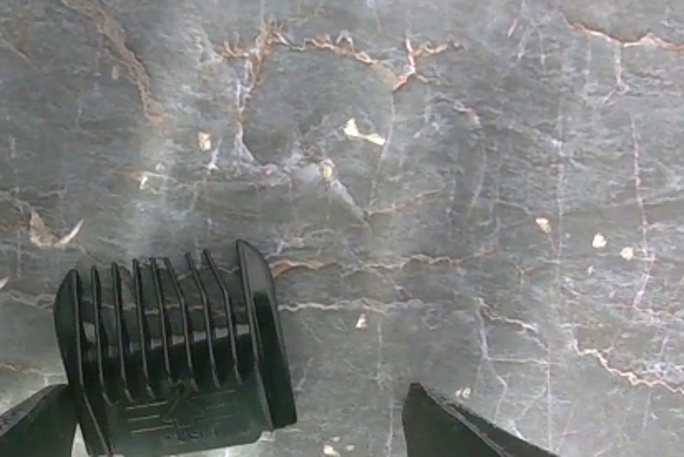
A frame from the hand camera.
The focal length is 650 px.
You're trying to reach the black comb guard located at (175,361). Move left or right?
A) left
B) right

A)

